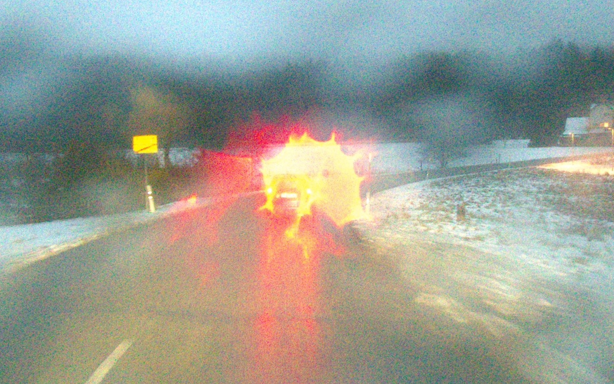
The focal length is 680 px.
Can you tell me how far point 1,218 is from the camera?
33.7 metres

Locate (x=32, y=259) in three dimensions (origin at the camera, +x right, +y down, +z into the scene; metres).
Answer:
(-4.71, 1.11, 11.50)

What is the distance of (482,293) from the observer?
383 inches

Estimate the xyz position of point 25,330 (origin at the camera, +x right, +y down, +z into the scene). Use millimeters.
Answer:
(-2767, 1302, 6599)

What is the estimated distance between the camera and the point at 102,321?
7.19 meters

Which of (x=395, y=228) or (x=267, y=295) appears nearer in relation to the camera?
(x=267, y=295)

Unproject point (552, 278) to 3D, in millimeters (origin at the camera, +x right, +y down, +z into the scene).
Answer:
(3849, 1288, 10858)

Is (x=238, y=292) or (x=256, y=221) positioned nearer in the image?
(x=238, y=292)

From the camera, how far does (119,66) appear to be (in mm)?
24025

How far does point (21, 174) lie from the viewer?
111 ft

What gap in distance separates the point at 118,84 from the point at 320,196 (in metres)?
8.47

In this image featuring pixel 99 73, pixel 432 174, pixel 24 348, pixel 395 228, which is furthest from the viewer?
pixel 432 174

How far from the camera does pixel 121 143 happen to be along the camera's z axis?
24.3 meters

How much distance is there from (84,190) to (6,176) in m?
4.39

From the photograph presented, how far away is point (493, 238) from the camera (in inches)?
722

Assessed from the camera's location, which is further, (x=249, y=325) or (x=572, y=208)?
(x=572, y=208)

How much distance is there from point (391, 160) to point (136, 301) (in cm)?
1681

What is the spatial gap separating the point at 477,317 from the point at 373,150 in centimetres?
1637

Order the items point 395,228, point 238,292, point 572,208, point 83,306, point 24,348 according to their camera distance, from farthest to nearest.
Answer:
point 572,208 → point 395,228 → point 238,292 → point 83,306 → point 24,348

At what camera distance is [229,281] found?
10205mm

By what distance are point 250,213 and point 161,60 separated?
6.69 meters

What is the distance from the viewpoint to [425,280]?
10869mm

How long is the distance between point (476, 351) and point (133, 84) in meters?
20.1
